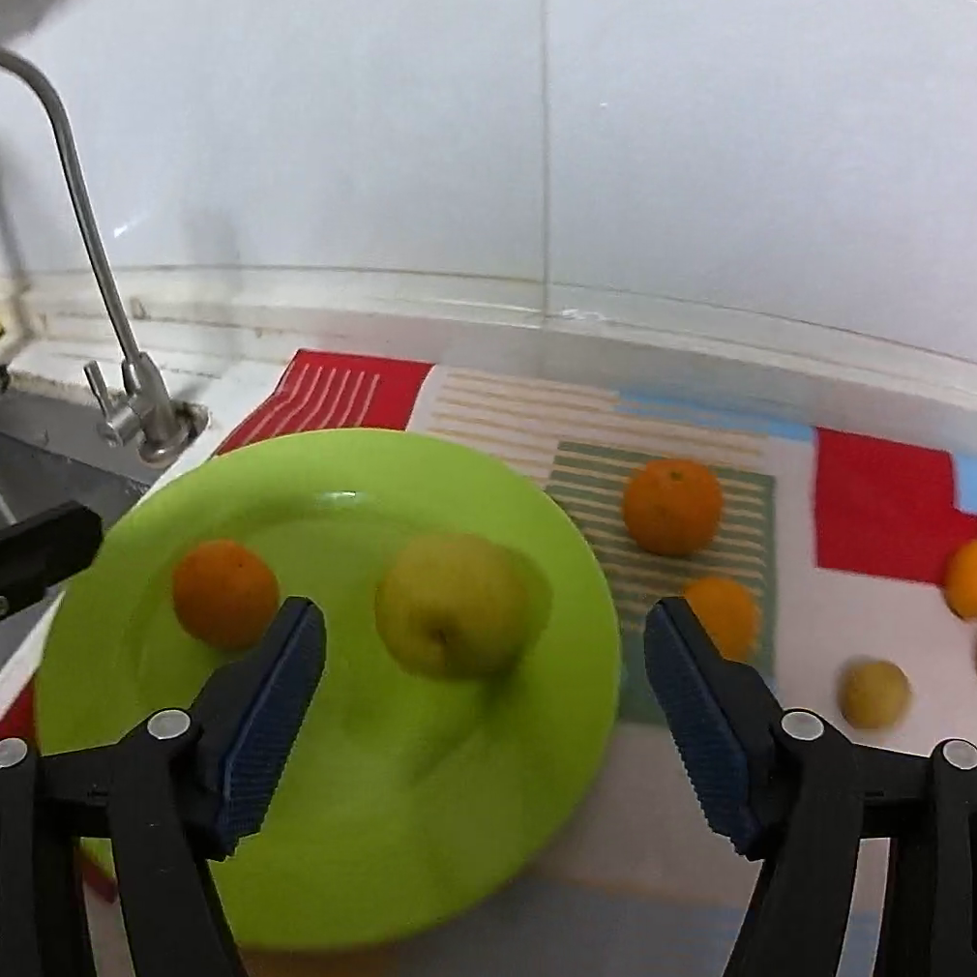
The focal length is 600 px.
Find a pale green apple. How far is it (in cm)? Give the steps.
Position in the image: (452, 606)
Edge pixels: (375, 605), (528, 605)
Size in the image = 528 - 375 = 153 px
Physical size ~ 4.8 cm
Distance from the camera = focal length * physical size / size in the image = 600 * 4.8 / 153 = 18.8 cm
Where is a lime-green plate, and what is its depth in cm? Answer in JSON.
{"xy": [419, 793], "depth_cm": 15.9}
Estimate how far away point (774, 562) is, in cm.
22.9
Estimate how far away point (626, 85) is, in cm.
22.6
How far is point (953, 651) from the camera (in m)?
0.181
